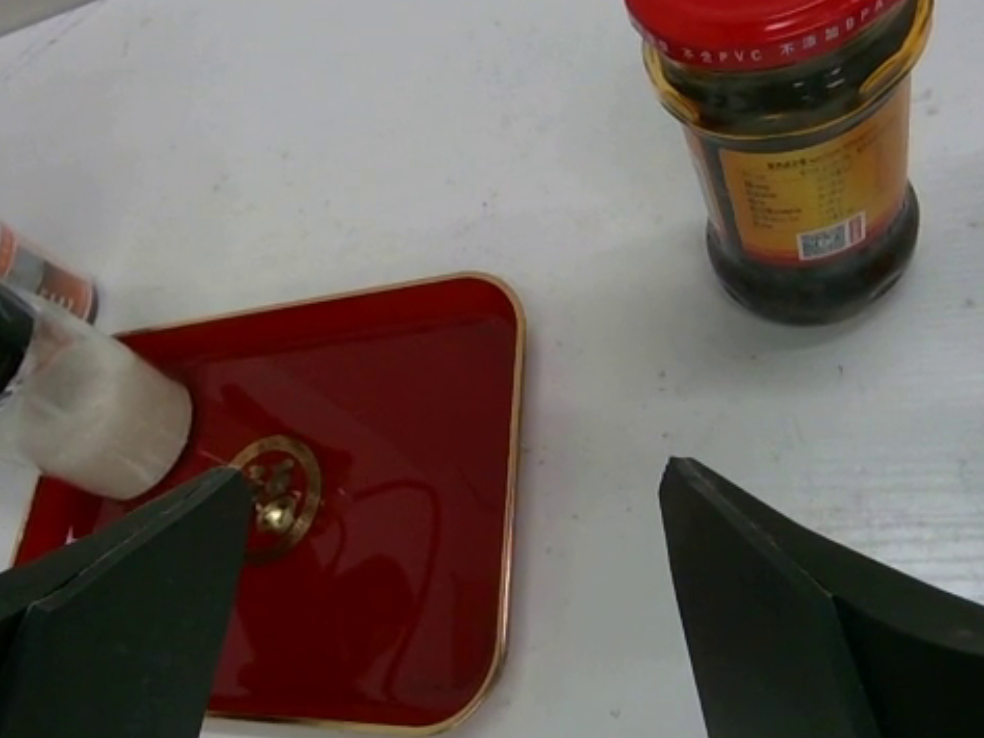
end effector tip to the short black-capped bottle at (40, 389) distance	0.226 meters
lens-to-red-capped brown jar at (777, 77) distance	0.178 meters
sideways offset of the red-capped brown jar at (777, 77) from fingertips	0.070 meters to the right
